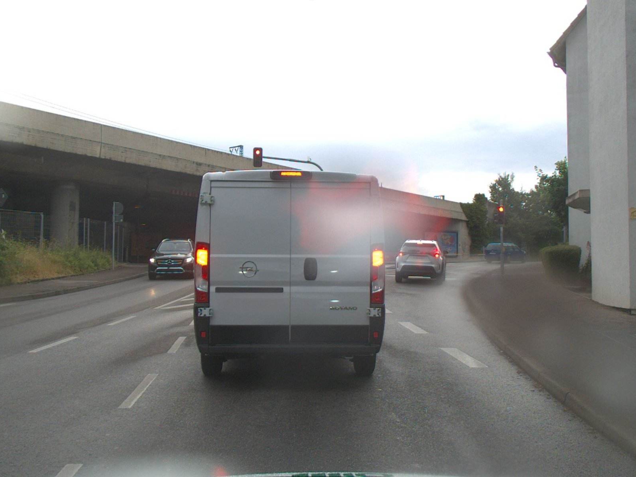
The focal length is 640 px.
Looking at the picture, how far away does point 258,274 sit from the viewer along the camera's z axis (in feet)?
21.8

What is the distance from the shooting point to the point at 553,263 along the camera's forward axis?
2126 cm

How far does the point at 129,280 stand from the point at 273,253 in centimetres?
2037

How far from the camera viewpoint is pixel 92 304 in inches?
624

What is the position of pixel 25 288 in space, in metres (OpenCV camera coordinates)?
(-8.99, 1.46, 19.62)

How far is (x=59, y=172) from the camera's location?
35343 mm

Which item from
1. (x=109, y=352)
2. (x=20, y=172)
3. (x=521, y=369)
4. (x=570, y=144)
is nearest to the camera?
(x=521, y=369)

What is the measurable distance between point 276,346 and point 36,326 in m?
6.97

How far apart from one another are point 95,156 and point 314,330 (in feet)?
100

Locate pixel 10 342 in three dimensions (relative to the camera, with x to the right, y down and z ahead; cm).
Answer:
(-474, 152, 984)

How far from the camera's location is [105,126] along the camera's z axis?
1369 inches

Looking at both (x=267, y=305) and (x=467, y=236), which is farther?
(x=467, y=236)

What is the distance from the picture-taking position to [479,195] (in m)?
75.2

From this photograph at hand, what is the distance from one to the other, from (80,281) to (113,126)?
47.1 ft

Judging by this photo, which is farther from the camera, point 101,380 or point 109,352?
point 109,352

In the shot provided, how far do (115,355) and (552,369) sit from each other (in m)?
5.57

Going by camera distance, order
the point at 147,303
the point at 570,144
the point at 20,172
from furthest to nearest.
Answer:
the point at 20,172
the point at 570,144
the point at 147,303

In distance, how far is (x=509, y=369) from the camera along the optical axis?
7841mm

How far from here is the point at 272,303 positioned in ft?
21.7

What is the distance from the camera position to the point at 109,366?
26.0 feet

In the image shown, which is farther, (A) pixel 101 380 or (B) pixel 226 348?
(A) pixel 101 380

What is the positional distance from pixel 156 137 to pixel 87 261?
12164 millimetres

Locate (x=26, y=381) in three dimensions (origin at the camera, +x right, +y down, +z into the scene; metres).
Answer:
(-3.22, 1.51, 7.04)
